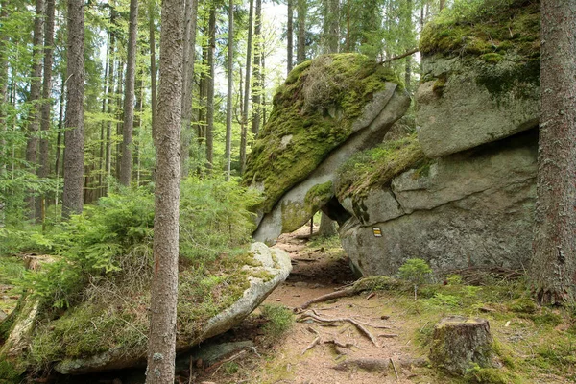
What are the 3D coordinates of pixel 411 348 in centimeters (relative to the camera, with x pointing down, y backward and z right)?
(207, -461, 164)

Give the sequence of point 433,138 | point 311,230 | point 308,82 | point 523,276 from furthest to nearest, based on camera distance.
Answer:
point 311,230
point 308,82
point 433,138
point 523,276

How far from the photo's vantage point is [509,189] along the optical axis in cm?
621

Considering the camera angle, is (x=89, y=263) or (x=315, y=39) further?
(x=315, y=39)

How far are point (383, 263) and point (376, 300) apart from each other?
46.5 inches

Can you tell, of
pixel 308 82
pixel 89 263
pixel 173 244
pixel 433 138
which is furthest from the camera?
pixel 308 82

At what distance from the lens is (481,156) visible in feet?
21.3

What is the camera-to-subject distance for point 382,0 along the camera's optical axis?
36.1 feet

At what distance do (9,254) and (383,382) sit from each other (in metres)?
9.66

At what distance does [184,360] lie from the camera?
15.8ft

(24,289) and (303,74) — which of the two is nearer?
(24,289)

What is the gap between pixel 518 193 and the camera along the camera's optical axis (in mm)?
6137

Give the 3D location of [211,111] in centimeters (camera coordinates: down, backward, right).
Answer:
(-349, -1512, -332)

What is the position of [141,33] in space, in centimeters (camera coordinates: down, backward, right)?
(-818, -1786, -753)

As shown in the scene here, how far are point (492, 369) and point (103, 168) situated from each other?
993 inches

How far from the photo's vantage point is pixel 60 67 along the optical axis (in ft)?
52.2

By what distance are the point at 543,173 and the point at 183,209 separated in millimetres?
5220

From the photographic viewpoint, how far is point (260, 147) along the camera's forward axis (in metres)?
11.2

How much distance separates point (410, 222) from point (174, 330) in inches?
210

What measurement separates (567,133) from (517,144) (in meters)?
1.62

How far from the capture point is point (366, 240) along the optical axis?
26.3 ft

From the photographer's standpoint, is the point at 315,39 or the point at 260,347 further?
the point at 315,39

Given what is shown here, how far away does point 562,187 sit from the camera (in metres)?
4.60
